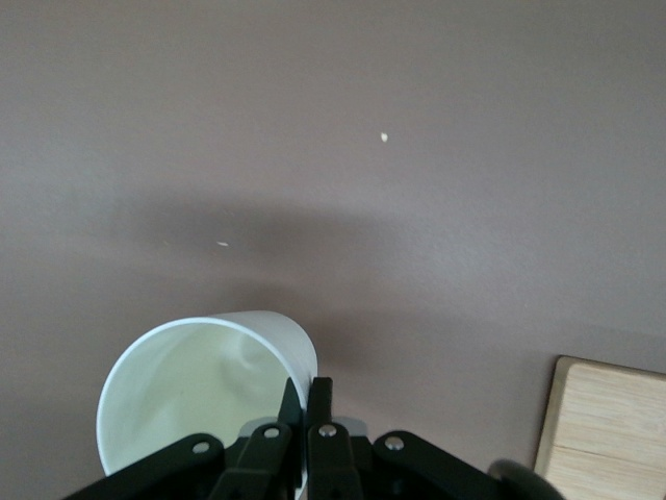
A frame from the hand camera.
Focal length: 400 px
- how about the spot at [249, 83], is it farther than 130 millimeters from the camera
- yes
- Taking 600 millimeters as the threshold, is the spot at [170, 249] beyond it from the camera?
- no
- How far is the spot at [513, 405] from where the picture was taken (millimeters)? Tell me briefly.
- Maybe 258 millimeters.
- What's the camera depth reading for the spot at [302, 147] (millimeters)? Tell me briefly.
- About 263 millimeters from the camera.
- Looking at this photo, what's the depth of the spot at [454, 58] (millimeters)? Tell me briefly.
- 256 millimeters or so.
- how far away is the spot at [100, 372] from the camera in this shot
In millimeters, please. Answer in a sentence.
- Its depth is about 273 millimeters.
